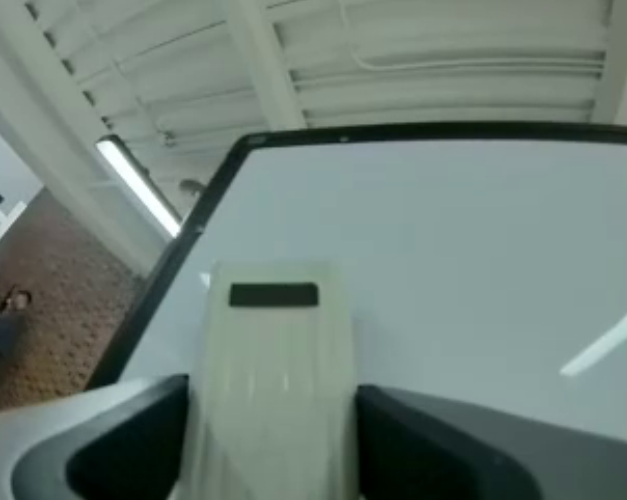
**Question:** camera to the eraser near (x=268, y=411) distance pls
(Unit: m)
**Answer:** 0.093m

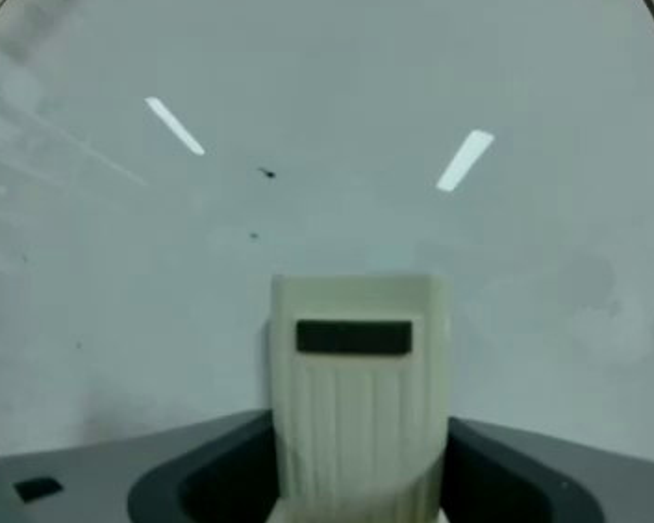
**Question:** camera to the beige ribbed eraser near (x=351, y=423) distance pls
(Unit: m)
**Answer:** 0.075m

